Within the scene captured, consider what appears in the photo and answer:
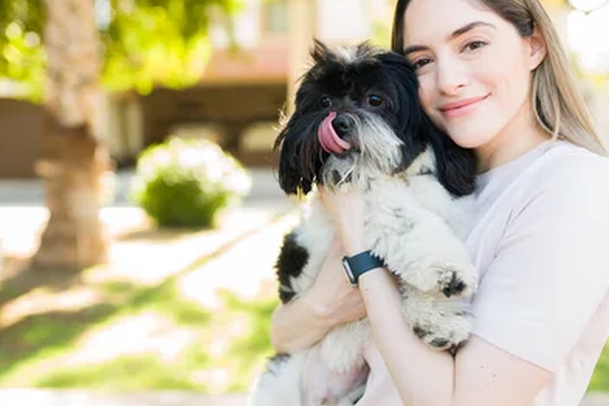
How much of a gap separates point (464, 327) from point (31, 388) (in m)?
4.81

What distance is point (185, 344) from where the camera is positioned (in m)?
6.76

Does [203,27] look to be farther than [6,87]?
No

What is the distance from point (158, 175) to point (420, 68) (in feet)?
41.3

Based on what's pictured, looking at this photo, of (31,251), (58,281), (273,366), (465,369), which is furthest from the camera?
(31,251)

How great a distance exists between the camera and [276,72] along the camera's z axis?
29.5 metres

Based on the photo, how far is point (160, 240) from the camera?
12.4 meters

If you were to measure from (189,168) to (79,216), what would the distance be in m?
4.74

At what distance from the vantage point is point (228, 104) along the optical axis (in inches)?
1287

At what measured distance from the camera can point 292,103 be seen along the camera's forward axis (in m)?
2.16

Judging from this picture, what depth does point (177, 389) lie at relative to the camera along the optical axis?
5625 mm

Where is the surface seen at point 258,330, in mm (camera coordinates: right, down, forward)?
(-452, 1244, 7196)

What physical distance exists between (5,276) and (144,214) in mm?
6204

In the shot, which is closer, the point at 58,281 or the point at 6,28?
the point at 58,281

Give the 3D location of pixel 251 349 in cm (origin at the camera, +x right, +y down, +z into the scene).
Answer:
(-47, 131, 662)

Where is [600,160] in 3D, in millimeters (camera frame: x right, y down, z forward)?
(591, -84, 1510)

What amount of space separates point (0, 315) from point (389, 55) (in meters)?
6.74

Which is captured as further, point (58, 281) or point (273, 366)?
point (58, 281)

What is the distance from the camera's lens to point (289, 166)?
1946 mm

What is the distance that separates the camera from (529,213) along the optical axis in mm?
1454

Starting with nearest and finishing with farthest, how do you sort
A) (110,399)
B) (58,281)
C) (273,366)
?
(273,366) < (110,399) < (58,281)

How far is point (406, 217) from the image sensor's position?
5.86 feet

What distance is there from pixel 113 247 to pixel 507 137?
10.4m
